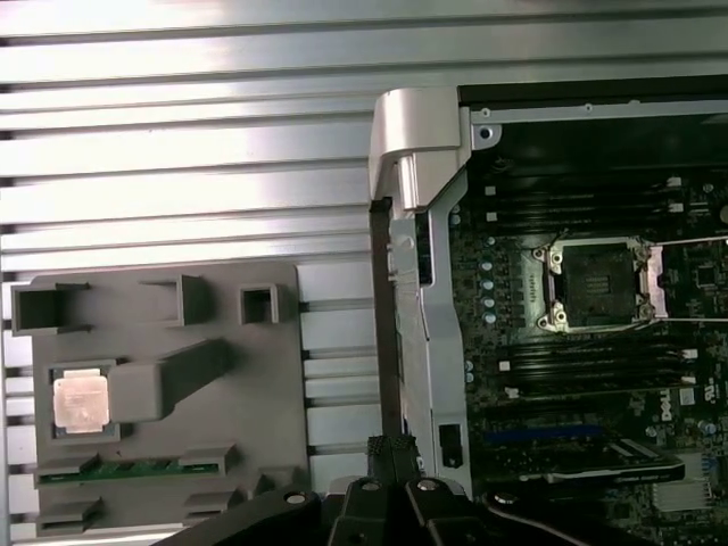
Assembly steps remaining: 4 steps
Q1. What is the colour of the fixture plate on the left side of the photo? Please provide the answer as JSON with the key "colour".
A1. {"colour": "grey"}

Q2. Depth to point x=620, y=281, please. Answer in centimeters. Use a full sentence.
A2. In camera coordinates, point x=620, y=281 has a depth of 36.1 cm.

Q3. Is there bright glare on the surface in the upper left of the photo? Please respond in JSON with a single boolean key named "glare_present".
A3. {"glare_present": true}

Q4. Determine whether point x=510, y=215 is positioned farther from the camera than point x=441, y=504.
A4. Yes

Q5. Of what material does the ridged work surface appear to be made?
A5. Metal, probably aluminium

Q6. Report the depth value at the green strip @ x=124, y=465. Answer in centimeters. Use a full sentence.
A6. Relative to the camera, the green strip @ x=124, y=465 sits at a depth of 35.2 cm.

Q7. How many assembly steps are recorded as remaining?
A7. There are 4 assembly steps remaining.

Q8. Checking: how far is point x=510, y=215 from the green strip @ x=124, y=465 (centimeters)? Use a full sentence.
A8. Going straight from point x=510, y=215 to the green strip @ x=124, y=465 covers 36.5 cm.

